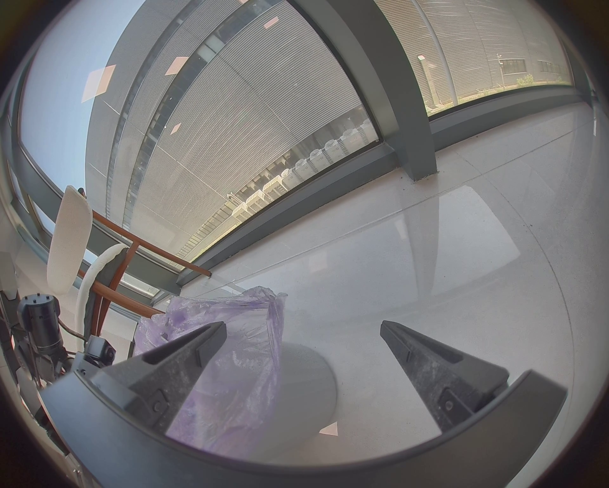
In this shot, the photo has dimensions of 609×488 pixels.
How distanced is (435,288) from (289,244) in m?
0.375

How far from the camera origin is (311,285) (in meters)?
0.362

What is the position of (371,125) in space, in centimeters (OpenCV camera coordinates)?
(17.7, -31.4, 35.4)

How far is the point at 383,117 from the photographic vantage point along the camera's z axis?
26.3 centimetres

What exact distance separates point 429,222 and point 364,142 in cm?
28.5

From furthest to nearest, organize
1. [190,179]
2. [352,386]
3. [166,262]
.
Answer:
1. [166,262]
2. [190,179]
3. [352,386]

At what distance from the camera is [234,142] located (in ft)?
1.342

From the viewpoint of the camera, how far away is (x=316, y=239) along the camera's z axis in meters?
0.424

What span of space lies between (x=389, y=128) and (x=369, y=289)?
328mm

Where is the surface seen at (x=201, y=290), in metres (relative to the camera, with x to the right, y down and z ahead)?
(-0.519, 0.228, 0.732)

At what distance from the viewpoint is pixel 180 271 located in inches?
38.17

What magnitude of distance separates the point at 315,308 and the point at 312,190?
1.027 feet

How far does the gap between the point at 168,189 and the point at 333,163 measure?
0.629 m

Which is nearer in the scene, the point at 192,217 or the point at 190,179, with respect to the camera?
the point at 190,179

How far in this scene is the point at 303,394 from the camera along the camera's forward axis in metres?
0.241

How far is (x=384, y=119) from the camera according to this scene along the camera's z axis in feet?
0.887

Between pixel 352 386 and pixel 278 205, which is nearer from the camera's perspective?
pixel 352 386

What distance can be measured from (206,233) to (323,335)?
2.324 feet

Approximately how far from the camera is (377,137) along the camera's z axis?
37.5cm

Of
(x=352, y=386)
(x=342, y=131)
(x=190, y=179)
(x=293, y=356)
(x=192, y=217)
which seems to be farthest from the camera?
(x=192, y=217)

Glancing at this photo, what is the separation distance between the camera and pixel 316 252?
0.401 metres

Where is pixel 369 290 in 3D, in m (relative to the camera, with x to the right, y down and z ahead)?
(0.117, 0.082, 0.279)
